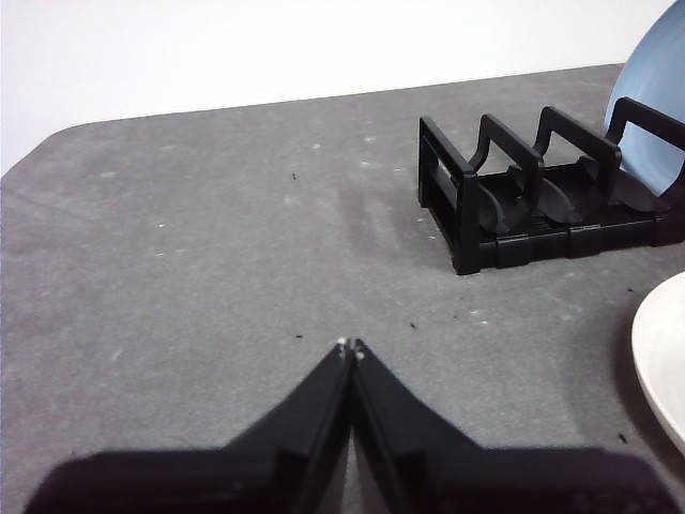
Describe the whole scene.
A dark grey, speckled surface fills most of the view, with a plain white background behind it. A black slotted rack stands on the right with a light blue round dish leaning in it, and part of a white round dish shows at the right edge. The dark fingers of a gripper reach in from the bottom.
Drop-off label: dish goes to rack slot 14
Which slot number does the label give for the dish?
Slot 14
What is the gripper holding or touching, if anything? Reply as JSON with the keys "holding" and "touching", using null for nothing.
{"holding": null, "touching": null}
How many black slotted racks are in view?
Just one
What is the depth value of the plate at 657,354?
Roughly 0.252 m
